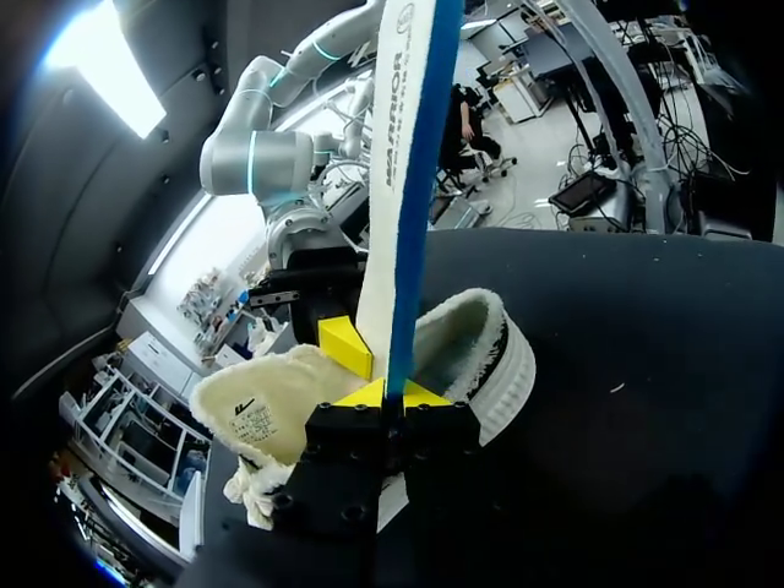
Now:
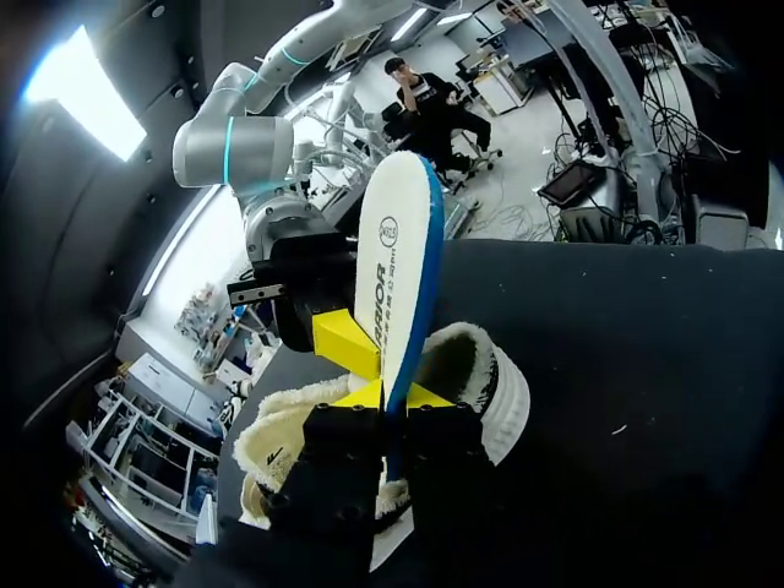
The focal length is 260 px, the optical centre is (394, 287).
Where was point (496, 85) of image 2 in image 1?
[515, 93]
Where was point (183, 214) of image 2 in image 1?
[196, 197]
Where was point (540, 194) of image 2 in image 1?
[551, 201]
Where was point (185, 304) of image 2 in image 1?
[190, 286]
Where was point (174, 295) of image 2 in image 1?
[180, 277]
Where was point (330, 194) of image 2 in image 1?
[343, 188]
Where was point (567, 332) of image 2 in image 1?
[568, 303]
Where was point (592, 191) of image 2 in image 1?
[601, 202]
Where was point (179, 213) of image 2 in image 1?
[192, 196]
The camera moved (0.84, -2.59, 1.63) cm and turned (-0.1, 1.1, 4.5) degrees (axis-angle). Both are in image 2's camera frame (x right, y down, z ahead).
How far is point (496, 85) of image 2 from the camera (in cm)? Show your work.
Match in image 1: (515, 93)
Lens distortion: too large to triangulate
Depth by eye ≈ 264.0 cm
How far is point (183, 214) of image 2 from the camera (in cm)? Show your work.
Match in image 1: (196, 197)
Lens distortion: too large to triangulate
Depth by eye ≈ 320.3 cm
